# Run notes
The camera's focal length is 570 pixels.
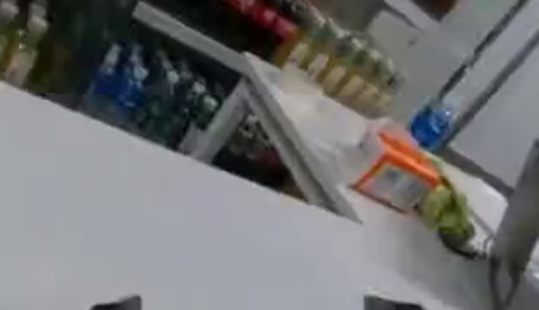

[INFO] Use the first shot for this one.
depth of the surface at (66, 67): 1252mm
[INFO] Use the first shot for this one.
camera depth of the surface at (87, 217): 438mm
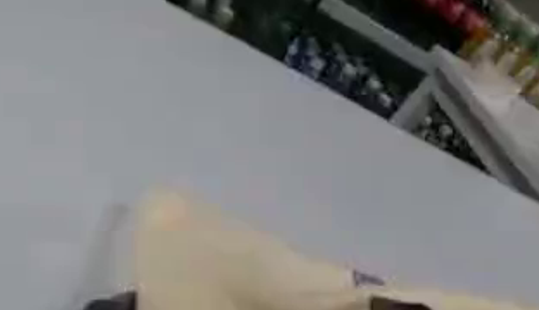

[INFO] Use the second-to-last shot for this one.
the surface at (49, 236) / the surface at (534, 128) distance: 3234mm
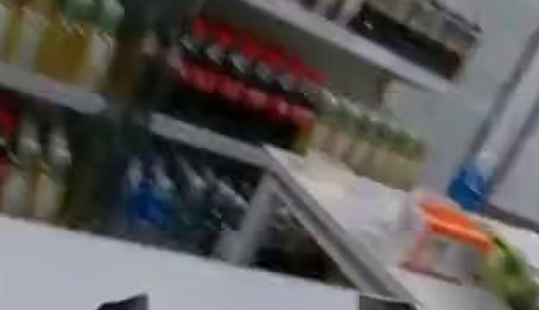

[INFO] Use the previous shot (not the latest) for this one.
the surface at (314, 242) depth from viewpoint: 345mm
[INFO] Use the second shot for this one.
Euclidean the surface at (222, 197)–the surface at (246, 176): 37mm
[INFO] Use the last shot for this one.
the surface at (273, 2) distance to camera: 1367mm
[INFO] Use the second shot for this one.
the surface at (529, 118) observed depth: 1242mm
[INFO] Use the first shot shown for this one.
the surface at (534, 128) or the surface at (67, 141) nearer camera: The surface at (67, 141)
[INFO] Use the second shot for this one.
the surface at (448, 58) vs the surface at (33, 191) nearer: The surface at (33, 191)
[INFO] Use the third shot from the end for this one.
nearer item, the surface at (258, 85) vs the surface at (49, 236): The surface at (49, 236)
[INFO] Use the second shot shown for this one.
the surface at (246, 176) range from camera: 354mm
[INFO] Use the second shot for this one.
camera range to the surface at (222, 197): 321mm
